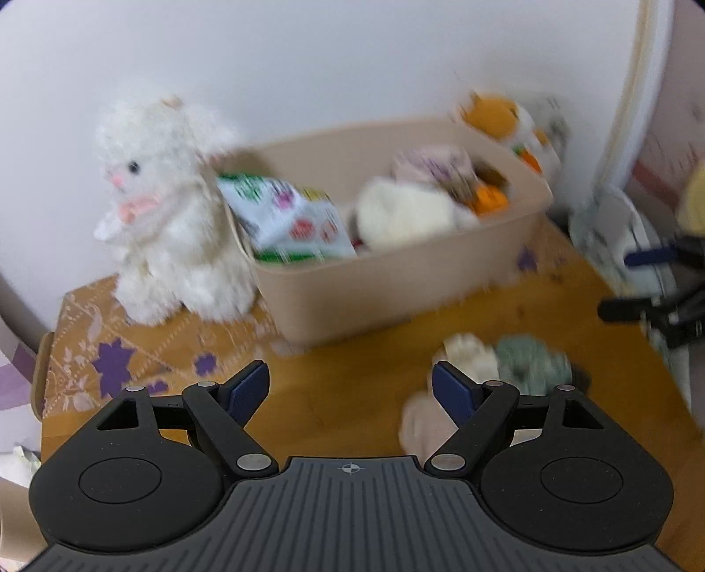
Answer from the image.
<question>the depth at pixel column 336, row 335 in millimeters?</question>
<answer>301 millimeters</answer>
<question>How far would I have to move to get from pixel column 162, row 328 to pixel column 555, row 415 in a straight line in millimeters?</question>
<answer>358 millimeters</answer>
<question>How far from the camera would you say pixel column 555, row 415 is in millimeters?</question>
<answer>71 millimeters</answer>
<question>Distance of pixel column 227, row 232 relative to pixel column 336, row 335 in millimeters?</question>
<answer>138 millimeters</answer>
